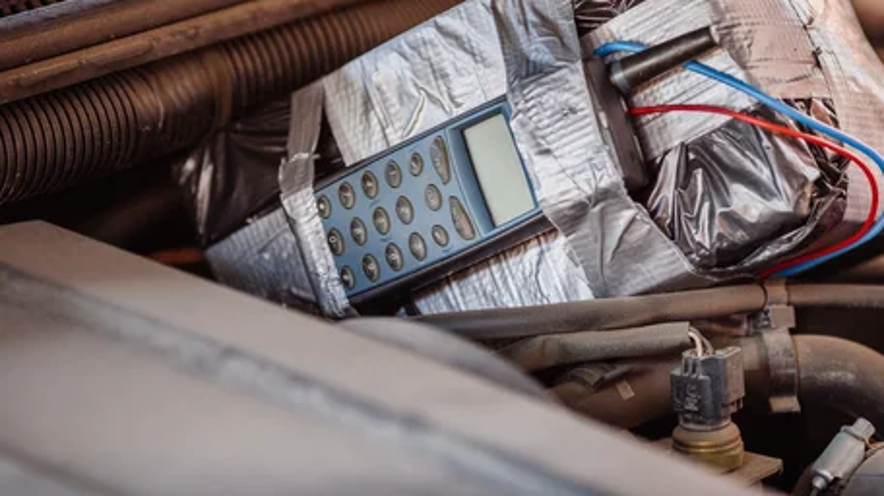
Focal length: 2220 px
What's the distance to the blue wire at (795, 119) from the camera position in mm? Format: JSON
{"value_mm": 889}
Depth to the black hose at (817, 386), please. Use mm. Format: JSON
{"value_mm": 957}
How far from the blue wire at (795, 119) is the spot at (642, 254) in mm? Format: JSON
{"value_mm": 87}
